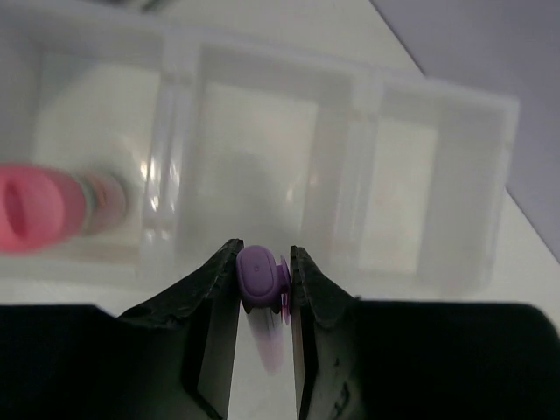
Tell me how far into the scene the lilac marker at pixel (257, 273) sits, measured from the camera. Roughly 123 millimeters.
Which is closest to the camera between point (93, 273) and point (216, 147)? Point (93, 273).
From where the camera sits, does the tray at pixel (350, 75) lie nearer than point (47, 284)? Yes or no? Yes.
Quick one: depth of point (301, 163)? Roughly 298 millimeters.
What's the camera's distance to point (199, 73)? Roughly 219 millimeters.
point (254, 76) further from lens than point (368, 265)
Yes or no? No.
